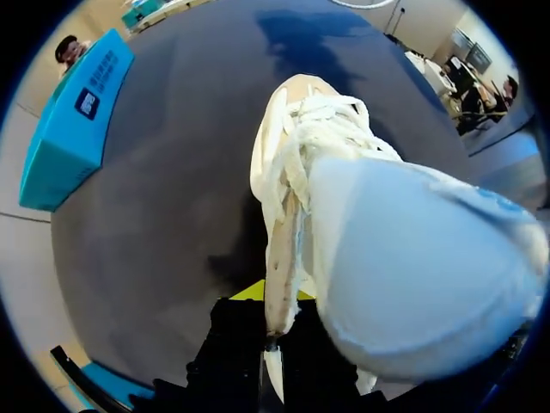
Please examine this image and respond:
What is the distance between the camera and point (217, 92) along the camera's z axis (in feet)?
0.646

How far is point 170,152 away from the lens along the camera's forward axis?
0.189 meters

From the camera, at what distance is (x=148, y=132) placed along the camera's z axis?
7.68 inches

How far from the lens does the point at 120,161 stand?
192 millimetres

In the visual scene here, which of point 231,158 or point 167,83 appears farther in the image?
point 167,83

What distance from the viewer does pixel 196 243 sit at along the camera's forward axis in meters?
0.175

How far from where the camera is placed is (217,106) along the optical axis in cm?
19.4

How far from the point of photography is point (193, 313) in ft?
0.543

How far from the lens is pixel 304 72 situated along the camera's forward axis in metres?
0.197

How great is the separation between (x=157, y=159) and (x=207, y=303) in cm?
18.0

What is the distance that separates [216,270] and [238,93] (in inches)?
8.37

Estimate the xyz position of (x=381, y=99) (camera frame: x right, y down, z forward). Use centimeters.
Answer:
(15.6, -15.9, 19.0)

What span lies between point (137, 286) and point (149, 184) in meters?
0.133

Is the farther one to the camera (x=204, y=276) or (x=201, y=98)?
(x=201, y=98)

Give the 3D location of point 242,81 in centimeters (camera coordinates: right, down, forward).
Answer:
(-4.1, -17.5, 19.8)

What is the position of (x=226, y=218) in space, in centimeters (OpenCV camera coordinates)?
(-4.7, 0.7, 17.7)

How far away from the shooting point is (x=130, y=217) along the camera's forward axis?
0.181 meters

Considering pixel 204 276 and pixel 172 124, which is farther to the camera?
pixel 172 124

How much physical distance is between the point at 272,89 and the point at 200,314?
11.03 inches

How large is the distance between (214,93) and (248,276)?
0.229 meters

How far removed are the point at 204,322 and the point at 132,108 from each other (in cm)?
34.3
